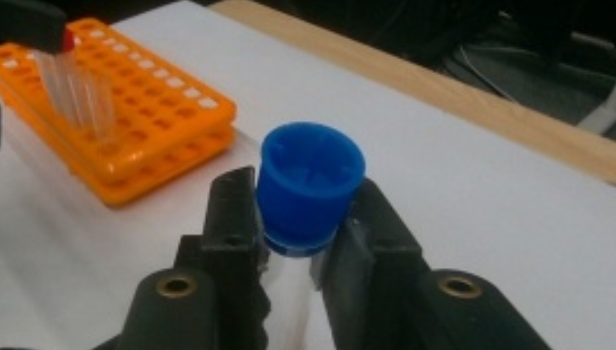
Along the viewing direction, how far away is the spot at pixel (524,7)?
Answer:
193.7 cm.
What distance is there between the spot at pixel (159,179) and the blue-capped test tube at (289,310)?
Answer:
28.5 cm.
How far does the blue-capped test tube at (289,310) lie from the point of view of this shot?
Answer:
9.4 cm.
